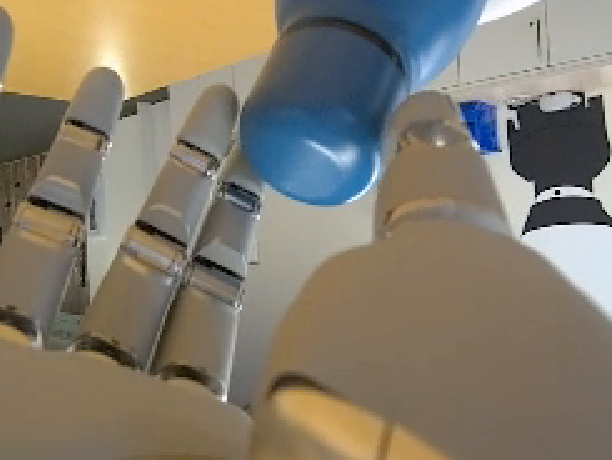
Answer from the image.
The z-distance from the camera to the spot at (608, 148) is 3.49 metres.
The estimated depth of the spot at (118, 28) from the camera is 1.11 metres.
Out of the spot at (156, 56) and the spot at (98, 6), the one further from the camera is the spot at (156, 56).
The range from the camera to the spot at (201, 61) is 1.40 metres.
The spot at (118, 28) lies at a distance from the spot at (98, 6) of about 0.13 metres.
